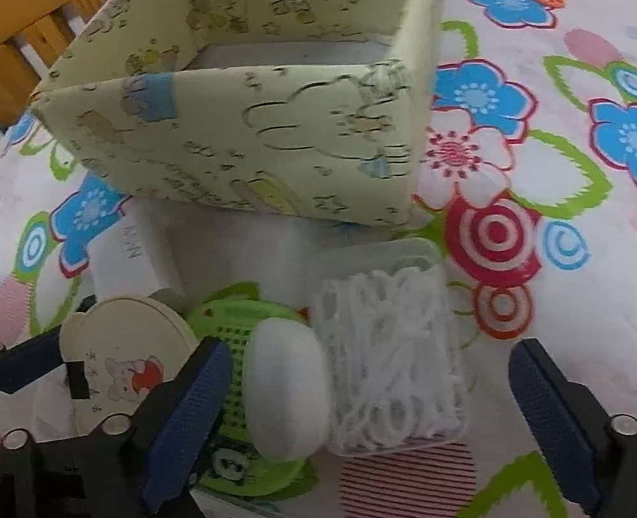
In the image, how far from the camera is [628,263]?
0.514 ft

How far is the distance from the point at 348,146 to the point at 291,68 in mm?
37

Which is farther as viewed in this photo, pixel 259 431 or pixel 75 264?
pixel 75 264

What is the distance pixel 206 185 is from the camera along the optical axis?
19.1cm

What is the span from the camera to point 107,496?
5.6 centimetres

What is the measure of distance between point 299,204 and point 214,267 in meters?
0.060

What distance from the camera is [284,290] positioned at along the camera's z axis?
0.193m

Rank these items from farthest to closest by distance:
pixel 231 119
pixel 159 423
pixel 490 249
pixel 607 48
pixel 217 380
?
1. pixel 607 48
2. pixel 490 249
3. pixel 231 119
4. pixel 217 380
5. pixel 159 423

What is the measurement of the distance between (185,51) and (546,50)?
0.899 feet

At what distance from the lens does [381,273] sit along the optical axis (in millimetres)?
171

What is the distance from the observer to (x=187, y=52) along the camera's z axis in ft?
0.855

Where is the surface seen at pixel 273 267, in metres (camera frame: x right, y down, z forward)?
(-0.023, 0.004, 0.199)

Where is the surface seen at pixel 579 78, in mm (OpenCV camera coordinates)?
(181, -127, 211)

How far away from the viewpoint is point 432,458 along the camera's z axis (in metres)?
0.147

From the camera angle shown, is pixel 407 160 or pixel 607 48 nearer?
pixel 407 160

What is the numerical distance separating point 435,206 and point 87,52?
222 mm

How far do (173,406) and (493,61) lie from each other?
275 millimetres

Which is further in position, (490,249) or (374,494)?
(490,249)

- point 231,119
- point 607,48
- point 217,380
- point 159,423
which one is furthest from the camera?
point 607,48

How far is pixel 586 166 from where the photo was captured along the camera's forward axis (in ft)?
0.602

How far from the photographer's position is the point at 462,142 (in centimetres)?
20.7

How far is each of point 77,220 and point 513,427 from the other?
29.5cm

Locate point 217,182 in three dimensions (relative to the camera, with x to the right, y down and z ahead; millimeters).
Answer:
(-50, -36, 184)
